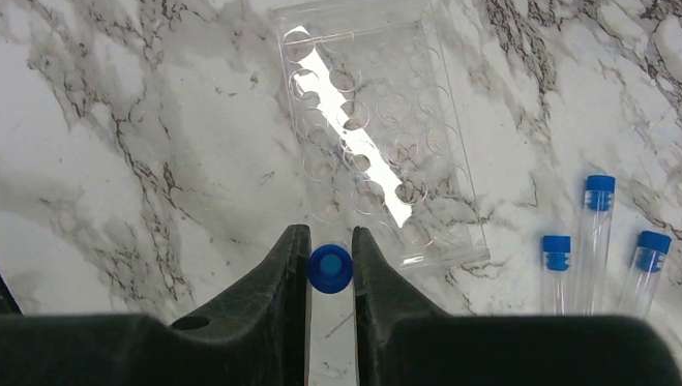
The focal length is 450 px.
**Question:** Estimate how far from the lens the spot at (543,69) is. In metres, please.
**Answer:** 0.237 m

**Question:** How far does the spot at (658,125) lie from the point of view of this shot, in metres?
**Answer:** 0.232 m

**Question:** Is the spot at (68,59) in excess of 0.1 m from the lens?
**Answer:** yes

